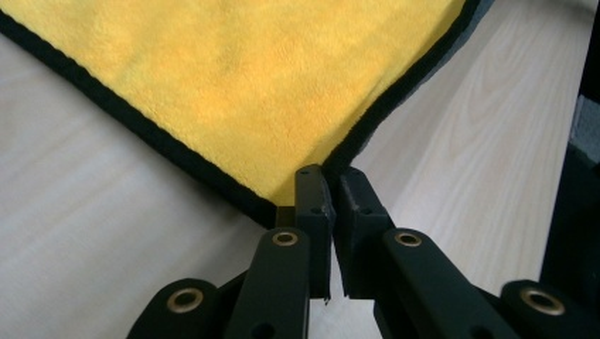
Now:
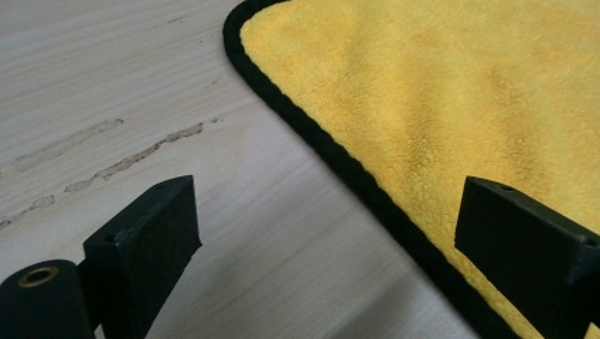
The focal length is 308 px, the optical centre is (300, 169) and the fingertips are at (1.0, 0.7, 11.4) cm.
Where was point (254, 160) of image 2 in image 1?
[29, 132]
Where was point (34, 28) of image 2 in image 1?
out of view
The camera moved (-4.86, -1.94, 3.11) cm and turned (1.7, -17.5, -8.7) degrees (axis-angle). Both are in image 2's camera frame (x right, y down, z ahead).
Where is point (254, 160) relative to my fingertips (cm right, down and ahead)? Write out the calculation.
Match in image 1: (29, 132)
Lens distortion: small
With the camera's turn undone = (29, 132) rotated by (-1.7, 17.5, 8.7) degrees = (170, 120)
Parallax in x = 170 - 254 = -84 px
Pixels from centre = 170 - 300 = -130 px
Depth = (focal length * move right - pixels from centre * move ahead) / parallax = (308 * (-4.86) - (-130) * 3.11) / (-84) = (-1496.88 - (-404.3)) / (-84) = -1092.58 / (-84) = 13.0 cm
Right of the camera = (x - centre x) * depth / focal length = (254 - 300) * 13.0 / 308 = -1.9 cm
Down from the camera = (y - centre y) * depth / focal length = (160 - 169) * 13.0 / 308 = -0.4 cm
Offset = (right, down, depth) - fingertips = (-1.9, -0.4, 13.0) - (1.0, 0.7, 11.4) = (-2.9, -1.1, 1.6) cm
Is that point where the fingertips would close? no
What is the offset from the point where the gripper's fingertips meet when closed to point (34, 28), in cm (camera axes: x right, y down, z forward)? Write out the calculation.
Match in image 1: out of view, so can't triangulate
Depth ≈ 17.2 cm
Right of the camera ≈ -15.0 cm
Down from the camera ≈ -8.0 cm
Offset = (right, down, depth) - fingertips = (-15.0, -8.0, 17.2) - (1.0, 0.7, 11.4) = (-16.0, -8.7, 5.8) cm
Is that point where the fingertips would close? no
